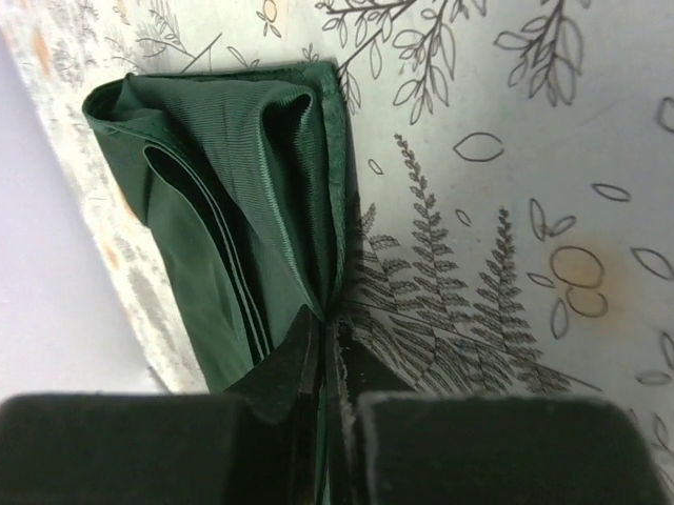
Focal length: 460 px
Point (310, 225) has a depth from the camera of 13 cm.
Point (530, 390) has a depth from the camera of 10 cm.
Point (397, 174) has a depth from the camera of 10 cm.
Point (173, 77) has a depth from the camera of 18 cm.
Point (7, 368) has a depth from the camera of 70 cm.
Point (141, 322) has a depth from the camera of 62 cm.
